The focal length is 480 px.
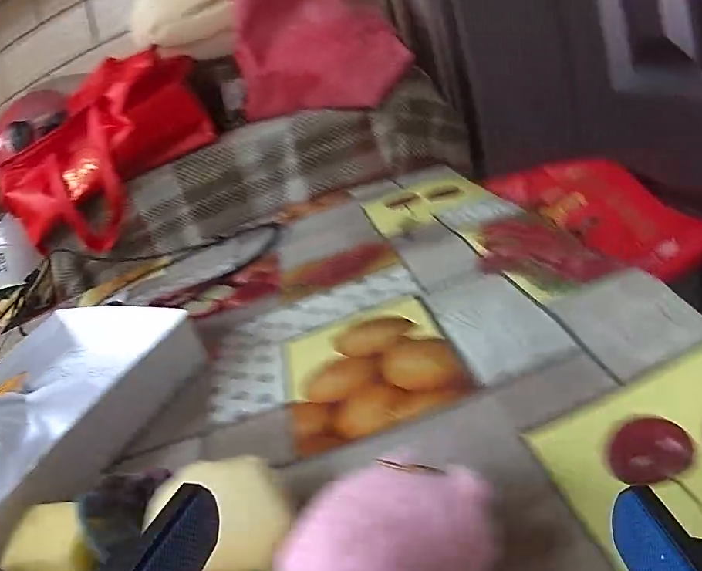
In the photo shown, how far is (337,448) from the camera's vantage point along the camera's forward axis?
220 mm

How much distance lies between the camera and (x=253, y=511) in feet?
0.542

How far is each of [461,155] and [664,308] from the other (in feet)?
1.773

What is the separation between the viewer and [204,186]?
2.367 feet

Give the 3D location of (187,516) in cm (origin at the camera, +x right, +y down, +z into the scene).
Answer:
(-3.7, 4.9, 9.1)

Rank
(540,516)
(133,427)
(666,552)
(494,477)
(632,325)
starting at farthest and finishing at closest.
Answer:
(133,427), (632,325), (494,477), (540,516), (666,552)

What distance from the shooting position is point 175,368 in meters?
0.308

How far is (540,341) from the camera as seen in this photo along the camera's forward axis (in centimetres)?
23.7

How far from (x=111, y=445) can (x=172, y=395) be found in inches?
2.34

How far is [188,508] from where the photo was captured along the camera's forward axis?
0.092 metres

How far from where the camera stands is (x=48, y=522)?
0.590 feet

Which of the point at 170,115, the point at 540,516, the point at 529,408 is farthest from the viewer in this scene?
the point at 170,115

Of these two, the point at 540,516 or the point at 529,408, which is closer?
the point at 540,516

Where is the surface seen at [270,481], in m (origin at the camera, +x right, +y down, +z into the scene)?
(-0.035, 0.078, 0.181)

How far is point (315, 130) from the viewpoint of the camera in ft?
2.234

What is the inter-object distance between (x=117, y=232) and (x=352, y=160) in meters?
0.388

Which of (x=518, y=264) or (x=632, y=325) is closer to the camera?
(x=632, y=325)

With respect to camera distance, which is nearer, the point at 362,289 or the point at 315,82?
the point at 362,289

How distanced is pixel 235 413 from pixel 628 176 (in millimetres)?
616

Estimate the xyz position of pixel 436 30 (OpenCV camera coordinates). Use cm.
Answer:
(12.8, -43.8, 71.8)

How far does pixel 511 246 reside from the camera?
348mm

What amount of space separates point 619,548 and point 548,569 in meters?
0.051

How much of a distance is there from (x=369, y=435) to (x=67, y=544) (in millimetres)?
158
